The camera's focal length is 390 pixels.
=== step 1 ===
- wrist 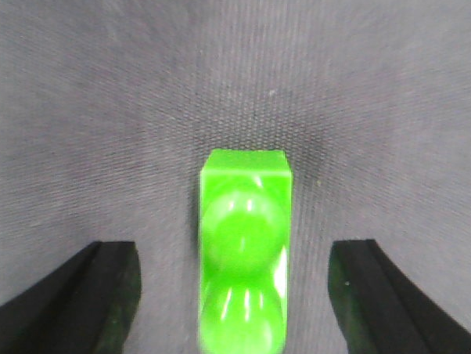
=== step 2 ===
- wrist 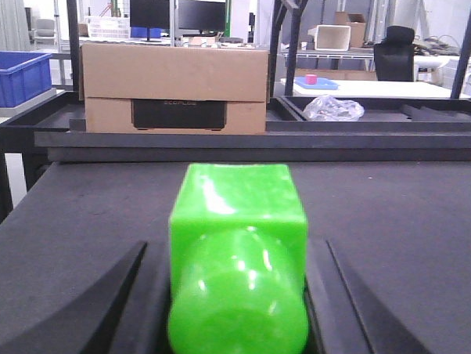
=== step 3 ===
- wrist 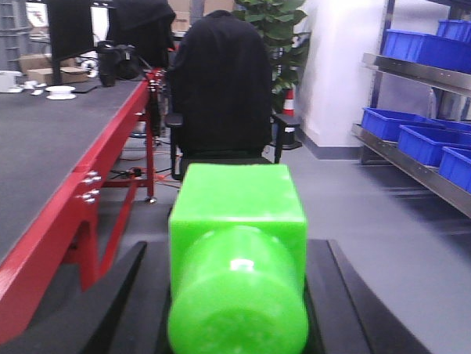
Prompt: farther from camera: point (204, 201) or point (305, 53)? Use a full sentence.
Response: Of point (204, 201) and point (305, 53), the one farther from the camera is point (305, 53).

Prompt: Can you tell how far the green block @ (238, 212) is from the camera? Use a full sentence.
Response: The camera's distance to the green block @ (238, 212) comes out to 0.091 m.

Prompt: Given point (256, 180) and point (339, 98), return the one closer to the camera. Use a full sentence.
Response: Of point (256, 180) and point (339, 98), the shallower in depth is point (256, 180).

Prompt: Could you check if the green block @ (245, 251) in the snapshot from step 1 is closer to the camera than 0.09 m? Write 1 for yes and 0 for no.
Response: 0

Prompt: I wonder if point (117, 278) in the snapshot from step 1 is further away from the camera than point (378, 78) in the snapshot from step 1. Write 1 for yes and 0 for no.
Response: 0

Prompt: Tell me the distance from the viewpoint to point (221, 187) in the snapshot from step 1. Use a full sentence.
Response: Along the camera's viewing axis, point (221, 187) in the snapshot from step 1 is 0.131 m out.

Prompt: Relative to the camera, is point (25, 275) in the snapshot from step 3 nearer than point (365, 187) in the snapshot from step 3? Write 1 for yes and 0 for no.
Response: 1

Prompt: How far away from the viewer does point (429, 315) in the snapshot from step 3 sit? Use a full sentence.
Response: The scene depth at point (429, 315) in the snapshot from step 3 is 1.639 m.

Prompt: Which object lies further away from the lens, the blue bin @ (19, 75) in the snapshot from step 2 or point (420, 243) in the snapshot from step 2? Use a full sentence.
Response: Measured from the camera, the farther of the blue bin @ (19, 75) in the snapshot from step 2 and point (420, 243) in the snapshot from step 2 is the blue bin @ (19, 75) in the snapshot from step 2.

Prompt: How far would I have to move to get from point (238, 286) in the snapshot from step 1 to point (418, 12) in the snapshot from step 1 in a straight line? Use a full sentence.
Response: From point (238, 286) in the snapshot from step 1 to point (418, 12) in the snapshot from step 1 it is 0.119 m.

